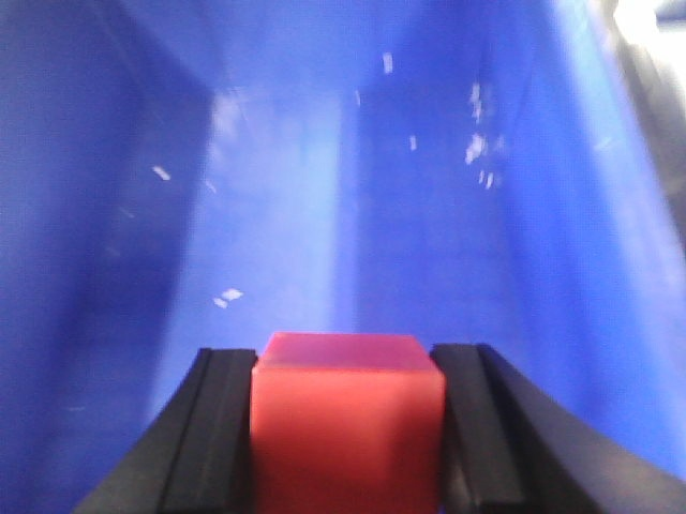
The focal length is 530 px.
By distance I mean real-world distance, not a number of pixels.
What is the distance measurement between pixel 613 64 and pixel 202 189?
0.320m

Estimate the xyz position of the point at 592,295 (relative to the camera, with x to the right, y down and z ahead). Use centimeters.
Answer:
(11.0, 2.5, 23.3)

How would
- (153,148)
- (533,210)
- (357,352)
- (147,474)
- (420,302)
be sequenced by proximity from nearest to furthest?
1. (147,474)
2. (357,352)
3. (533,210)
4. (420,302)
5. (153,148)

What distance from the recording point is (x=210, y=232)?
0.425m

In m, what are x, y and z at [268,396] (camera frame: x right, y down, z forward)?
(-0.012, 0.027, 0.091)

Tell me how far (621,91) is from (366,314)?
0.211 metres

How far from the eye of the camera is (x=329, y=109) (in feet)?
1.591

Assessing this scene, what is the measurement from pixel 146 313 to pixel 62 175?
115 mm

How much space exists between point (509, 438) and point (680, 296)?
13.3 centimetres

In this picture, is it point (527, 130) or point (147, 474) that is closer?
point (147, 474)

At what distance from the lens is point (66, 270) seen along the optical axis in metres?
0.382

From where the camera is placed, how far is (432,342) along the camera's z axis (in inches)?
14.11

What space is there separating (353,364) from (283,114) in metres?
0.420

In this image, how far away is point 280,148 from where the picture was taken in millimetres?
466

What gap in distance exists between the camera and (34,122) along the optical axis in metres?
0.358

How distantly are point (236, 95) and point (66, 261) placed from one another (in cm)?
21.8

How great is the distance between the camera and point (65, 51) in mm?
395

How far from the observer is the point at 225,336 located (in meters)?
0.377

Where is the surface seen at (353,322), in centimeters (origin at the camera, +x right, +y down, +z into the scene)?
(0.9, 5.9, 37.2)

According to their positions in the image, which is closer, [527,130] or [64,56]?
[527,130]

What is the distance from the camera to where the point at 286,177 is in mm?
448

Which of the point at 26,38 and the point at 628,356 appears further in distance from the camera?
the point at 26,38

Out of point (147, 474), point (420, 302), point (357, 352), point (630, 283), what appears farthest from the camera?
point (420, 302)
